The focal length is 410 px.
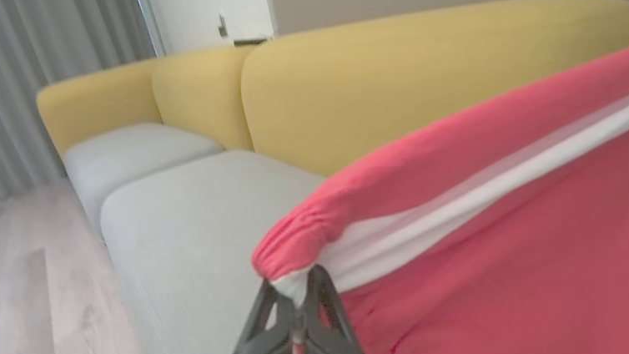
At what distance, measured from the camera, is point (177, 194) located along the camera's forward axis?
1.115 meters

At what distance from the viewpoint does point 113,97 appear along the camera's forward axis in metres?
2.388

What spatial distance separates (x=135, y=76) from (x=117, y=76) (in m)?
0.104

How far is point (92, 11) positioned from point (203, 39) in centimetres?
119.7

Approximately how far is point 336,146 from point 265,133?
413mm

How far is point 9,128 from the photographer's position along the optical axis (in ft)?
9.145

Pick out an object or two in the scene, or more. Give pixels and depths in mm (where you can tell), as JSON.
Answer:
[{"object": "yellow sofa", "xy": [427, 77], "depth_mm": 808}, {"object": "red garment", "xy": [561, 327]}, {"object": "white band", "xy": [554, 159]}]

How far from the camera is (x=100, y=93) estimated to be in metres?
2.361

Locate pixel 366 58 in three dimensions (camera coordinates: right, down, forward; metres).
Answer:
(0.113, -0.254, 0.952)

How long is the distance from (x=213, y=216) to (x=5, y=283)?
128.0cm

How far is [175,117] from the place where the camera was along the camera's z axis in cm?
222.9

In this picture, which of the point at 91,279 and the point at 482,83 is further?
the point at 91,279

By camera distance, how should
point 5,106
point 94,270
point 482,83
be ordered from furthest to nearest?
point 5,106 → point 94,270 → point 482,83

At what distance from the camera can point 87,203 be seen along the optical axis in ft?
4.957

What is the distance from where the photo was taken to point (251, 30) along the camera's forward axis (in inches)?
75.55

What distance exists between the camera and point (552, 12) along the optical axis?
0.676 metres

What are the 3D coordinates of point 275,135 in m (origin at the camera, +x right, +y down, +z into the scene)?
(-0.128, -0.132, 1.382)

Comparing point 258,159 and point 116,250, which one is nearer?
point 116,250
